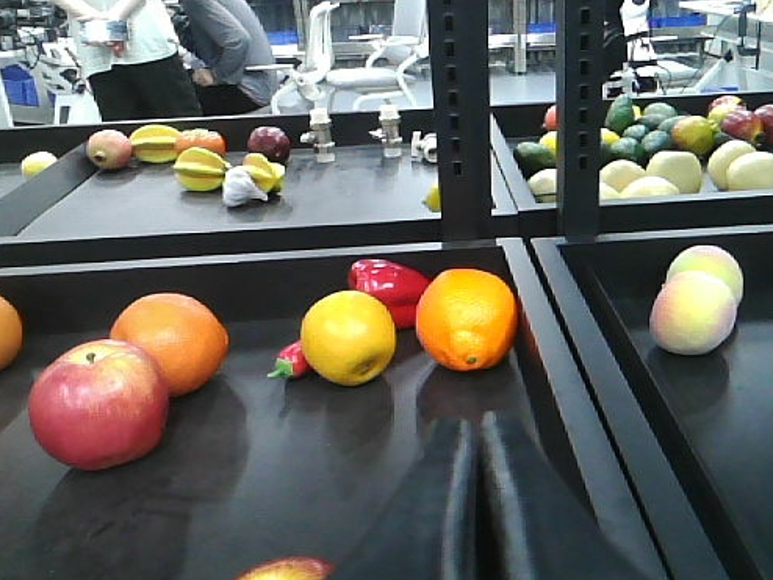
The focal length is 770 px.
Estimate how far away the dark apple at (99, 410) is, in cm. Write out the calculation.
Actual size ≈ 9.5 cm
Edges: (78, 346), (118, 465)
Apparent size = √((118 - 78)² + (465 - 346)²) = 126 px
Depth = focal length × actual size / apparent size = 770 × 9.5 / 126 = 58.1 cm
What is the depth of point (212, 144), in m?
1.429
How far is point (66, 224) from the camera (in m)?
1.182
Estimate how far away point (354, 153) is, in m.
1.517
